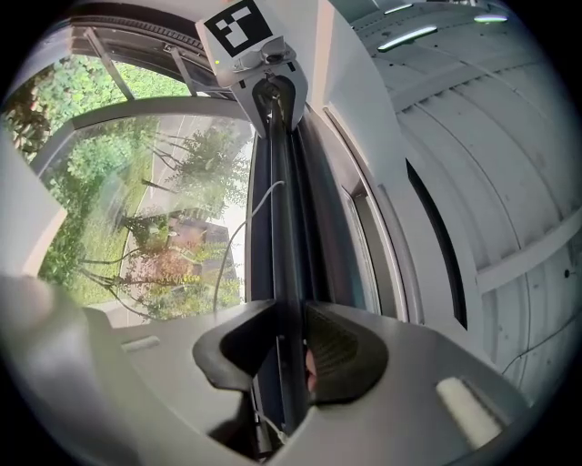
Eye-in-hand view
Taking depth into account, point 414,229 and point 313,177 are 27.0 inches apart.
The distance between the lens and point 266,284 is 4.5 inches.
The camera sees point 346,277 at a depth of 4.0 inches.
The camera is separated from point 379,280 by 23.7 inches.
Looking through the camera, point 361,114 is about 13.4 inches away.
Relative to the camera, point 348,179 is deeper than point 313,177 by 20.5 inches.
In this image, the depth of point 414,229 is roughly 20.6 inches.
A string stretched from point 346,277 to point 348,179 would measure 26.9 inches.
